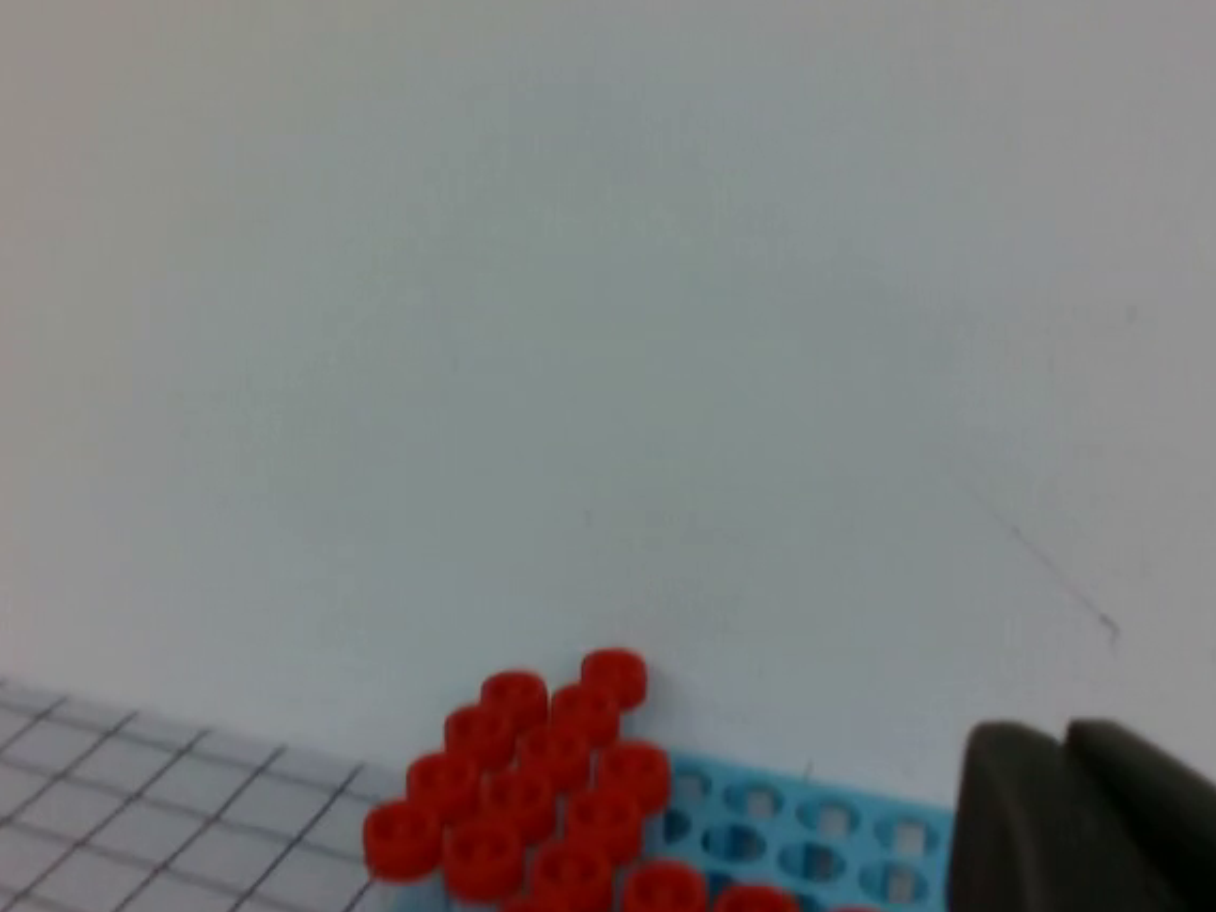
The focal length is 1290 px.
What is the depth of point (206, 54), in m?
0.522
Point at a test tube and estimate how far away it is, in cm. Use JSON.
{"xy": [484, 848], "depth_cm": 45.3}
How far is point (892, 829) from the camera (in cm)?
51.8
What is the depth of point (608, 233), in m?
0.487
